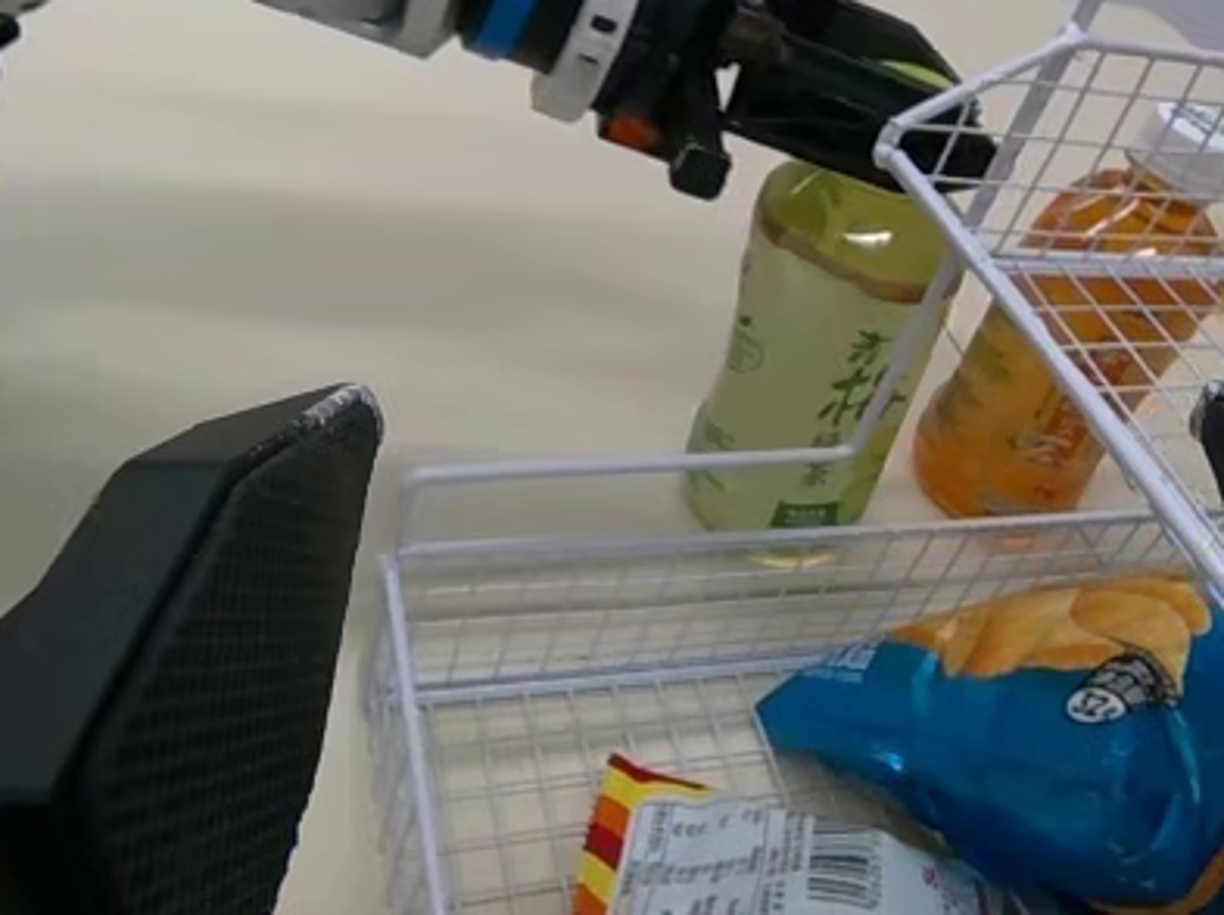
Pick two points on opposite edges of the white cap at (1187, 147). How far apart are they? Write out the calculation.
Actual size ≈ 2.5 cm
Edges: (1168, 181), (1210, 108)
Apparent size = √((1210 - 1168)² + (181 - 108)²) = 84 px
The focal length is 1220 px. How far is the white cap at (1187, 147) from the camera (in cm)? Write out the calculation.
Distance = focal length · actual size / apparent size = 1220 · 2.5 / 84 = 36.3 cm
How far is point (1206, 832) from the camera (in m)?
0.23
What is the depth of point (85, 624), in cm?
6.3
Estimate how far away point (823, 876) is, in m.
0.25
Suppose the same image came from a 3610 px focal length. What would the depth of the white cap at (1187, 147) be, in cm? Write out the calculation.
Distance = focal length · actual size / apparent size = 3610 · 2.5 / 84 = 107.4 cm
